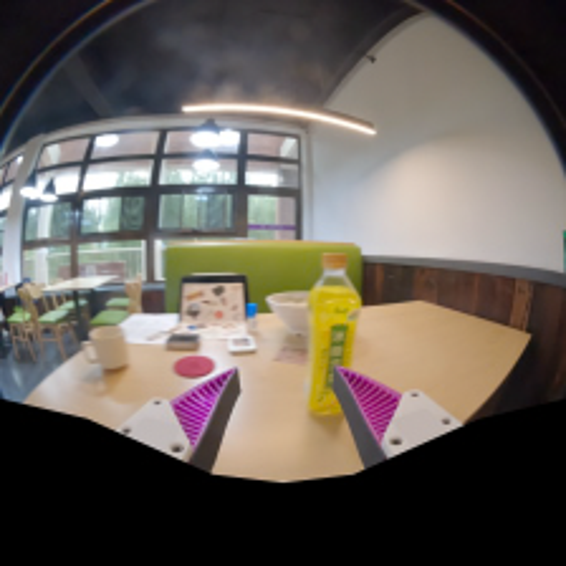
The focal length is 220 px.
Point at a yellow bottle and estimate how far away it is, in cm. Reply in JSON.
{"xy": [334, 304], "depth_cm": 23.9}
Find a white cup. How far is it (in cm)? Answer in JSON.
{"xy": [109, 344], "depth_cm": 32.0}
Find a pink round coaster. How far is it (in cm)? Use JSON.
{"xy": [190, 367], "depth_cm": 39.9}
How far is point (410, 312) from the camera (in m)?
0.795
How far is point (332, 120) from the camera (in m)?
1.017
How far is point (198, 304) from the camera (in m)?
0.743
